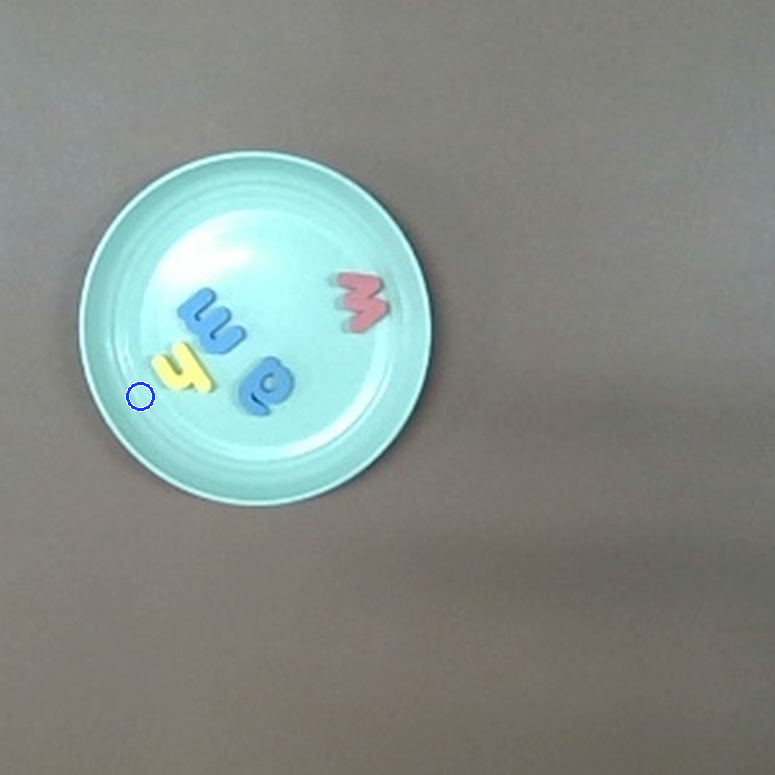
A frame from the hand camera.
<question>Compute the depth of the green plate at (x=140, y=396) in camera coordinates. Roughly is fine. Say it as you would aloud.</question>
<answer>fifty-eight centimetres</answer>
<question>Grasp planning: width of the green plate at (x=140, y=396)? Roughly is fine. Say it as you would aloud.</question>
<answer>twenty centimetres</answer>
